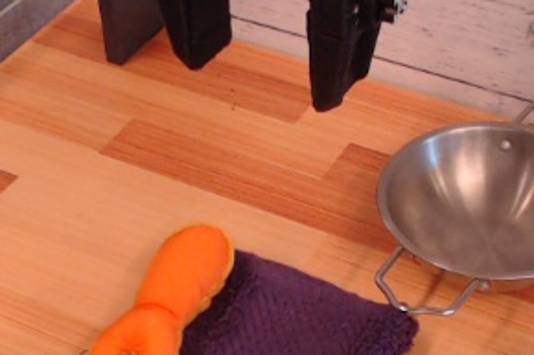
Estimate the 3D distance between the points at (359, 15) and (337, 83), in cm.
2.6
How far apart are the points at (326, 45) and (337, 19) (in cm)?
1.2
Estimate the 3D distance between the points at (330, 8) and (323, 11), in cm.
0.3
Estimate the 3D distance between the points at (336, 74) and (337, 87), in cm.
0.6
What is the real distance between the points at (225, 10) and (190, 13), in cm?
2.4
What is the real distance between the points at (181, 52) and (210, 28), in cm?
1.5
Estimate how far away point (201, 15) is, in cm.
40.1
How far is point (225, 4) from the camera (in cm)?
41.3
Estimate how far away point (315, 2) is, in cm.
35.7
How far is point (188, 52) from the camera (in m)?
0.402
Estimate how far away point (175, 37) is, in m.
0.400
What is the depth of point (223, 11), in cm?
41.3
